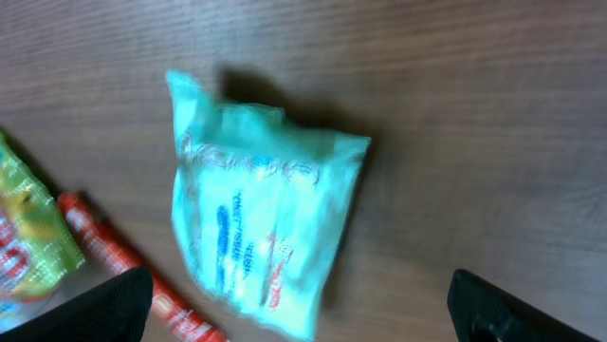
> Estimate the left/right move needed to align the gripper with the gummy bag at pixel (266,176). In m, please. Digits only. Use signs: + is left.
0.012
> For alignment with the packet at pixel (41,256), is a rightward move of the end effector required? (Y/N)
N.
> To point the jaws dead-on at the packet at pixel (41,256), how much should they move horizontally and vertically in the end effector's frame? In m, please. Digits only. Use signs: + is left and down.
[0.170, 0.062]
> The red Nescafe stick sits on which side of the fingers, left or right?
left
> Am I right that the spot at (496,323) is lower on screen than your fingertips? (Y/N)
Y.
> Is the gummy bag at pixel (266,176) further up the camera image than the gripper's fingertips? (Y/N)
Y.
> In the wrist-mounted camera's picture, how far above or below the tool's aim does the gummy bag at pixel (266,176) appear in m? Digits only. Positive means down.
-0.025
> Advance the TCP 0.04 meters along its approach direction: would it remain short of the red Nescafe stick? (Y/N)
Y.
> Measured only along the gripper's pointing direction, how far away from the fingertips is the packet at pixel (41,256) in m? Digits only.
0.084
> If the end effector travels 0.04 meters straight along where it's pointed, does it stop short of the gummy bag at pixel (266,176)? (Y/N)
N.
